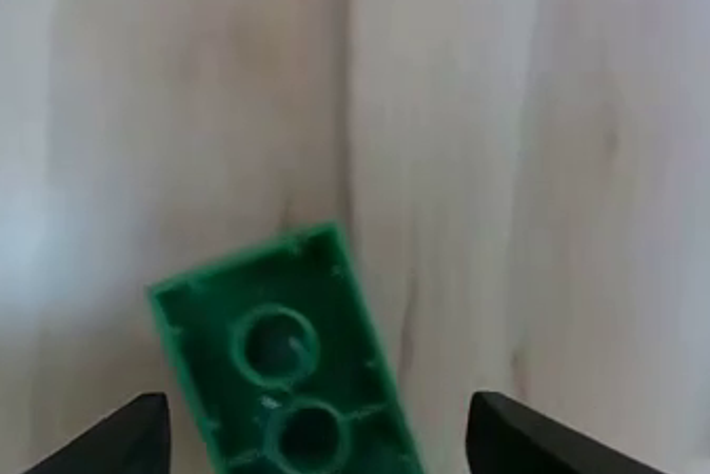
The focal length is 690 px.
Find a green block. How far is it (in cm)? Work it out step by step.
Pixel: (262, 317)
Endpoints: (215, 469), (396, 404)
Apparent size = √((396 − 215)² + (469 − 404)²) = 192 px
True size ≈ 3.2 cm
Distance from the camera = focal length × true size ÷ apparent size = 690 × 3.2 ÷ 192 = 11.5 cm
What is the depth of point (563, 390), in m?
0.14
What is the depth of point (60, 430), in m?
0.13
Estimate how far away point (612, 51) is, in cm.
13.5
